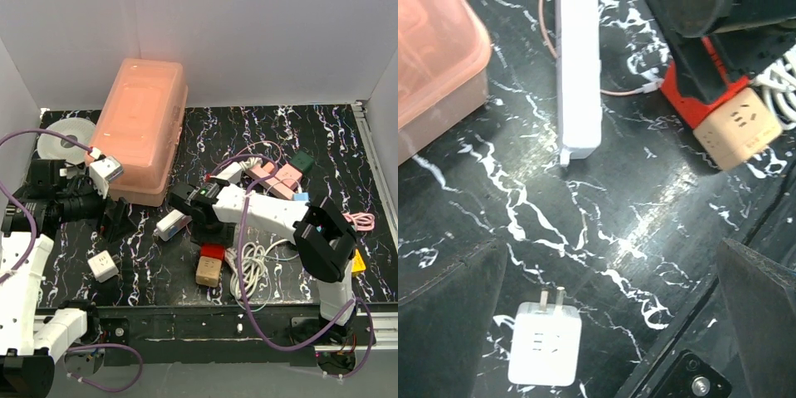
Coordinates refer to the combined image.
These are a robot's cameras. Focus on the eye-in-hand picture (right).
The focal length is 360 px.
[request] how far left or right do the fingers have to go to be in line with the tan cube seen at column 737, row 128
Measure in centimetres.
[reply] 12.0 centimetres right.
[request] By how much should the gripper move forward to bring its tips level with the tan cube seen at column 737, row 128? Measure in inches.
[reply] About 7.6 inches, forward only.
